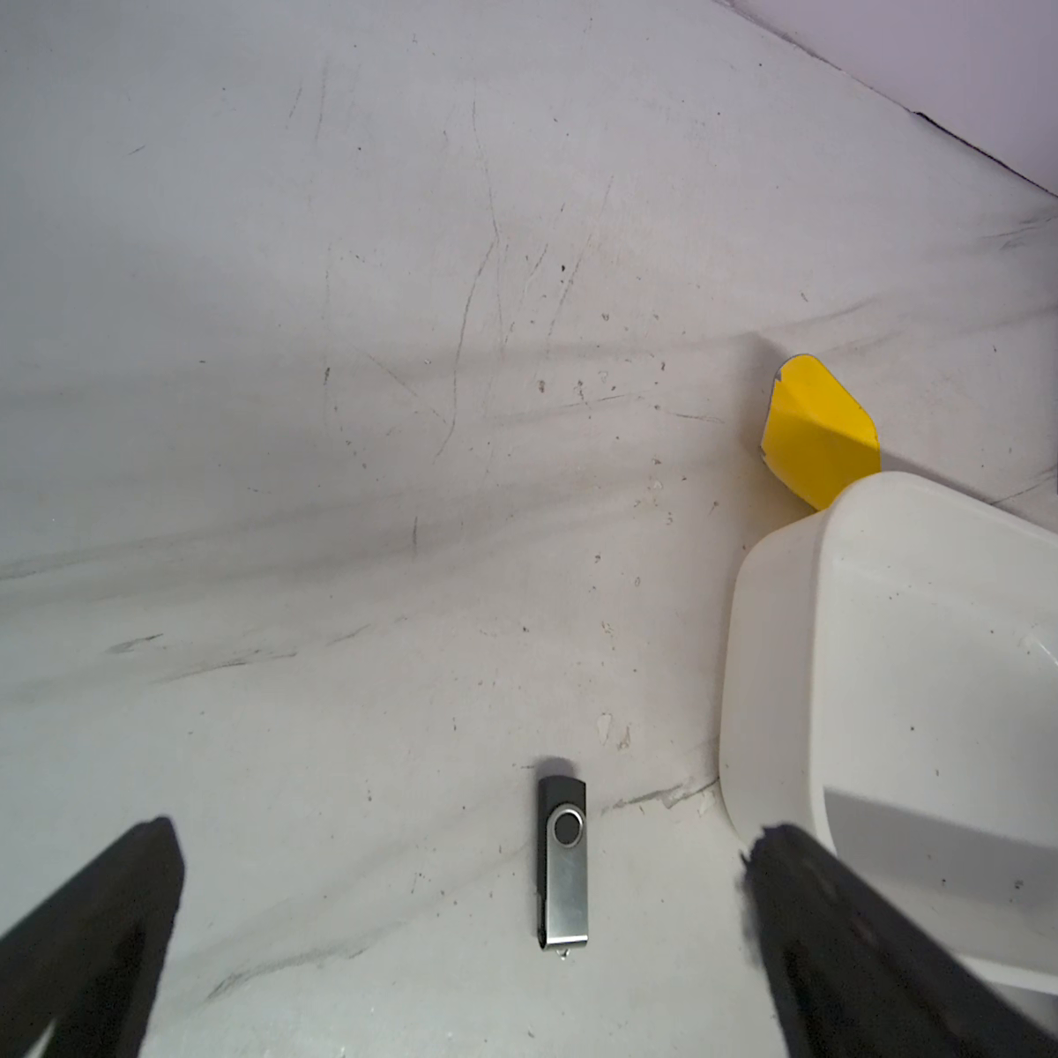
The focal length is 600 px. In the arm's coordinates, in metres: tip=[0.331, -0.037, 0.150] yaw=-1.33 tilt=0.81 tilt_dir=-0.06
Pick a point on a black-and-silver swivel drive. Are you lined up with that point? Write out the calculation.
Black-and-silver swivel drive: pixel (563, 860)
Spot straight below the gripper: (366, 779)
Error right in the picture ≈ 0.075 m
Error up in the picture ≈ -0.028 m
Picture right, in the arm's axes = (cos(yaw), sin(yaw)) = (cos(-1.33), sin(-1.33)) = (0.238, -0.971)
Picture up, in the arm's axes = (-sin(yaw), cos(yaw)) = (0.971, 0.238)
Move = error right × picture right + error up × picture up = 0.075 × (0.238, -0.971) + (-0.028) × (0.971, 0.238) = (-0.009, -0.079) m
Goal = tip + move = (0.331, -0.037) + (-0.009, -0.079) = (0.322, -0.116) m
Length of the move = √((-0.009)² + (-0.079)²) = 0.080 m
Lined up (within 0.02 m)? 0.080 ≥ 0.02, so no
